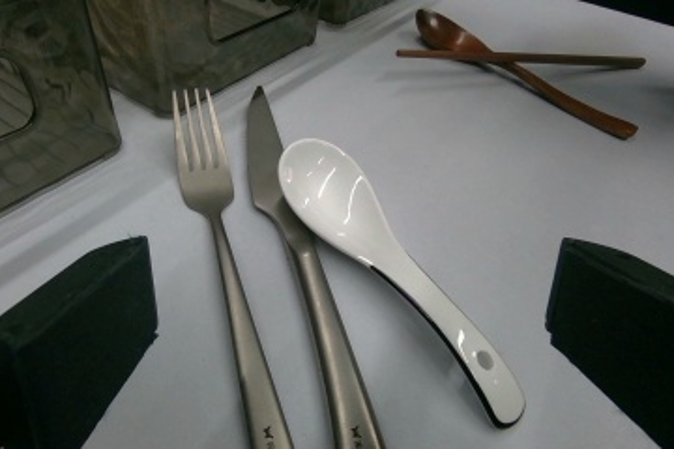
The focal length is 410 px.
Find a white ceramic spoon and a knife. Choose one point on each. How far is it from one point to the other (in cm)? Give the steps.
White ceramic spoon: pixel (326, 188), depth ≈ 17.7 cm
Knife: pixel (354, 425), depth ≈ 12.4 cm
Gap across the image ≈ 7.8 cm
Depth gap = 17.7 - 12.4 = 5.3 cm
Total distance = sqrt(gap across the image^2 + depth gap^2) = sqrt(7.8^2 + 5.3^2) = 9.4 cm
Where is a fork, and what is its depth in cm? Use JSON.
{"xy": [203, 165], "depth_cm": 20.0}
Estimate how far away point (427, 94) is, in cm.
27.7
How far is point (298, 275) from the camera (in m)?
0.160
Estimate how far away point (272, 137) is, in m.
0.214
